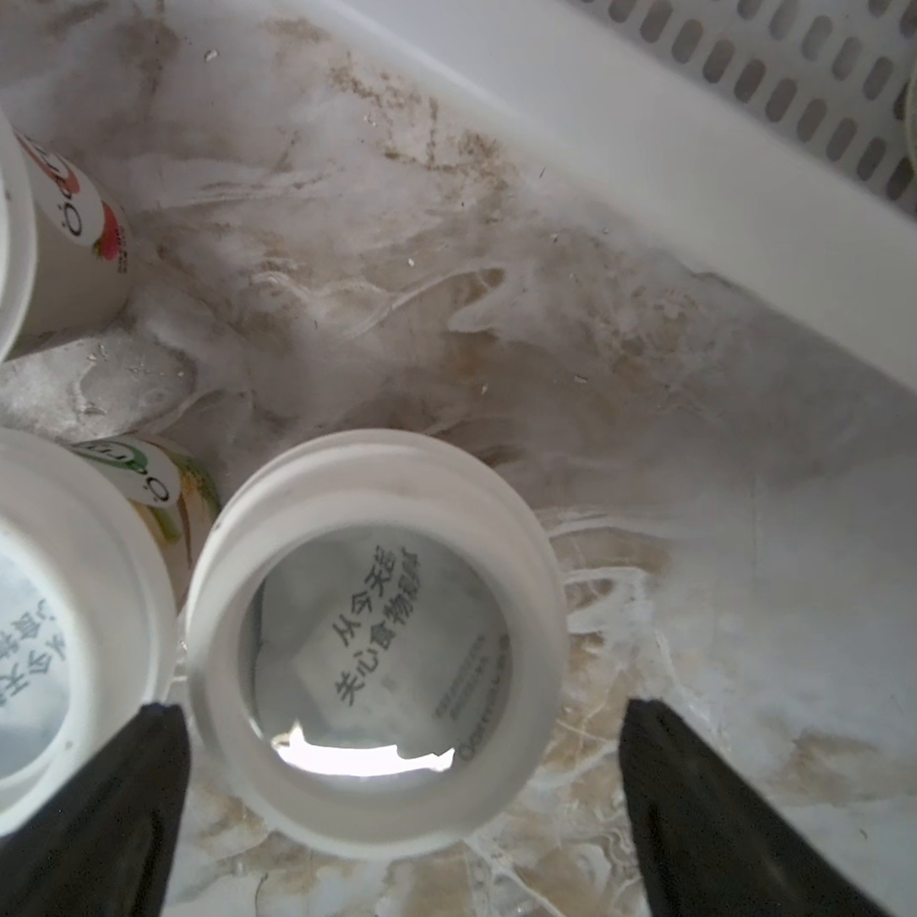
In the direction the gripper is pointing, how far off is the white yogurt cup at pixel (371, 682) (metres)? Approximately 0.010 metres.
